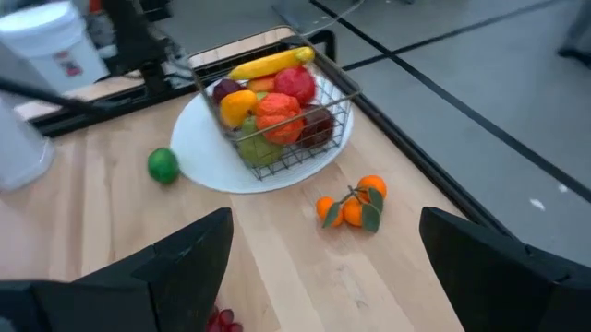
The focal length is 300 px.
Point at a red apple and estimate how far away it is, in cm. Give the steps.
Location: (294, 79)
Edge pixels: (277, 73), (315, 92)
Size in the image = sqrt((315 - 277)**2 + (92 - 73)**2) = 42 px
True size ~ 7.6 cm
Distance = focal length * true size / size in the image = 300 * 7.6 / 42 = 54.3 cm
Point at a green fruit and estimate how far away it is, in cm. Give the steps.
Location: (162, 164)
Edge pixels: (163, 148), (163, 183)
Size in the image = 183 - 148 = 35 px
True size ~ 6.1 cm
Distance = focal length * true size / size in the image = 300 * 6.1 / 35 = 52.3 cm
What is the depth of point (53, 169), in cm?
57.3
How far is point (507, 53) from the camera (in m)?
2.167
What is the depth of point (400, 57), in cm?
225.7
